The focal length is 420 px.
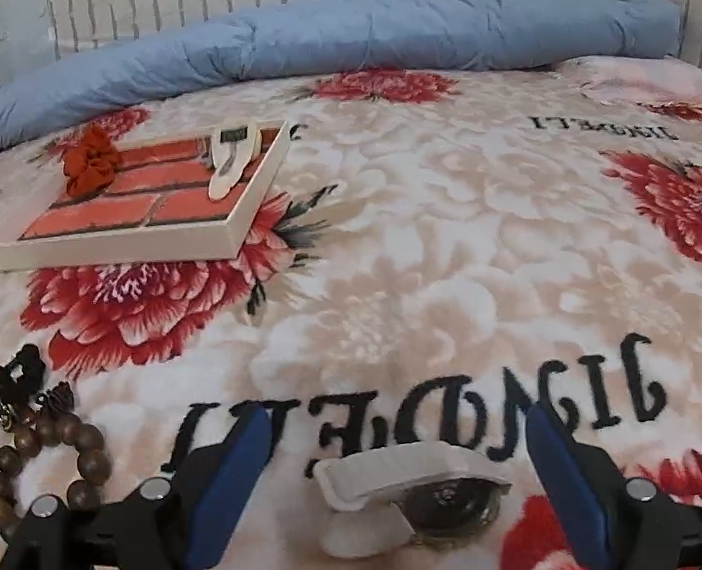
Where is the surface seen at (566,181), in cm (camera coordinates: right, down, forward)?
(21.9, -10.8, 38.1)

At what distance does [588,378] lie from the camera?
0.673ft

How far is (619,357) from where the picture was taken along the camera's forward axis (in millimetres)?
213

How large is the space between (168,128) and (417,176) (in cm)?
45.7

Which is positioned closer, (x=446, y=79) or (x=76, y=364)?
(x=76, y=364)

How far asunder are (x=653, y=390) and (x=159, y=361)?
1.003ft

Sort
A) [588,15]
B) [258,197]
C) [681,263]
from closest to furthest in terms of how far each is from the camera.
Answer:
[681,263], [258,197], [588,15]

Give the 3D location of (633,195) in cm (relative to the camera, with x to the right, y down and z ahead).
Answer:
(29.3, -9.7, 36.0)

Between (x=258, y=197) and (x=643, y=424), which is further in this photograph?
(x=258, y=197)

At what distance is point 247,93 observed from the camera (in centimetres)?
72.6

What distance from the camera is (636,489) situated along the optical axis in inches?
2.51

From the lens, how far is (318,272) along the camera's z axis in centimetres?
30.7

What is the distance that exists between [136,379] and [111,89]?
82.7cm

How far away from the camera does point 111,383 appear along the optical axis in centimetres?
23.7

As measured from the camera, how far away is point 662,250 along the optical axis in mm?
288

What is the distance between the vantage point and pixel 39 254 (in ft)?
1.071

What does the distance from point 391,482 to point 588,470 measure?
0.075 metres

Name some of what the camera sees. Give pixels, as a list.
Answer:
- white hair clip (408,488)
